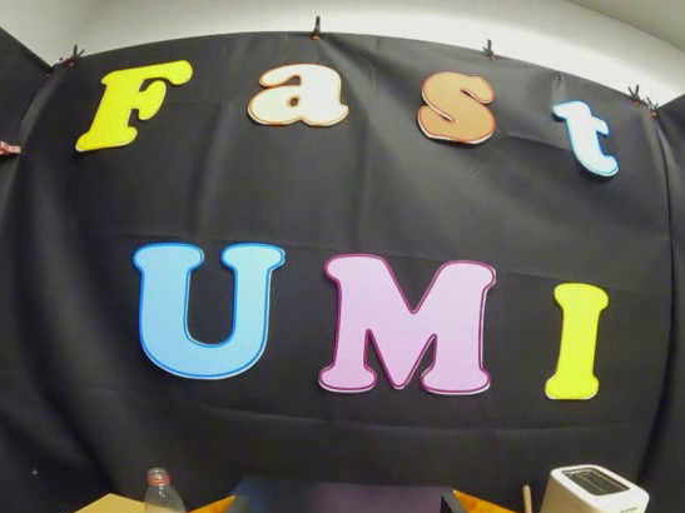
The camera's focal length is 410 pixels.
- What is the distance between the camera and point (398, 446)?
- 73.6 centimetres.
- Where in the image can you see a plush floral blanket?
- No plush floral blanket in this image.
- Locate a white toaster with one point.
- (596, 504)
